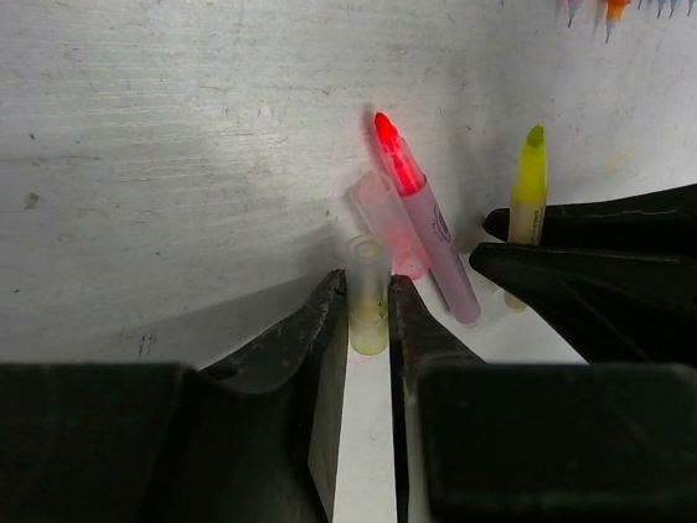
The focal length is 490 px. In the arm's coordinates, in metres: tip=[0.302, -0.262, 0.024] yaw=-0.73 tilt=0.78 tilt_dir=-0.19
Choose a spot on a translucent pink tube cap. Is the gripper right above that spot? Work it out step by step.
Translucent pink tube cap: pixel (378, 213)
Where the gripper would land: (370, 284)
Offset right in the image ≈ 0.007 m
Offset up in the image ≈ 0.021 m
Image right, in the arm's axes = (cos(yaw), sin(yaw)) = (cos(-0.73), sin(-0.73)) = (0.745, -0.667)
Image up, in the arm's axes = (-sin(yaw), cos(yaw)) = (0.667, 0.745)
Move = offset right × image right + offset up × image up = 0.007 × (0.745, -0.667) + 0.021 × (0.667, 0.745) = (0.019, 0.011) m
New position = tip + move = (0.302, -0.262) + (0.019, 0.011) = (0.321, -0.251) m
Distance to move = √(0.019² + 0.011²) = 0.022 m
Lined up (within 0.02 m)? 0.022 ≥ 0.02, so no
